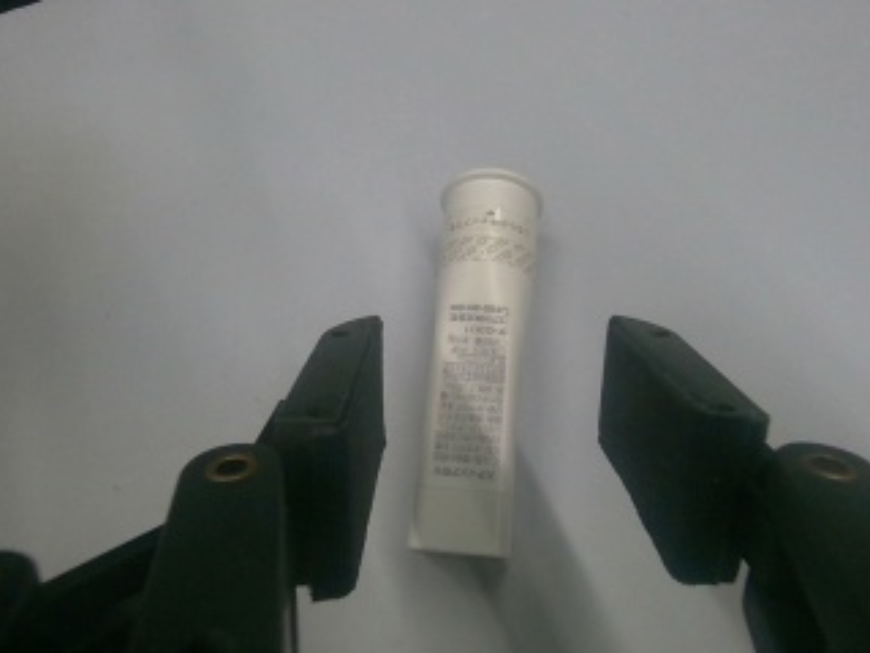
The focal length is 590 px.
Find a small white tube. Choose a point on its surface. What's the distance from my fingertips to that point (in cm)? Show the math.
Where the fingertips would meet: pixel (479, 360), depth: about 11.2 cm
Small white tube: pixel (474, 363), depth: about 12.7 cm
Ahead = object depth - fingertip depth = 12.7 - 11.2 = 1.5 cm
Right of the fingertips: about 0.0 cm
Down from the fingertips: about 0.1 cm
Total distance = sqrt(ahead^2 + right^2 + down^2) = sqrt(1.5^2 + 0.0^2 + 0.1^2) = 1.5 cm
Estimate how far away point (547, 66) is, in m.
0.199
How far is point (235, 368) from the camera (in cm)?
15.5
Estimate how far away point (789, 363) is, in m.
0.144
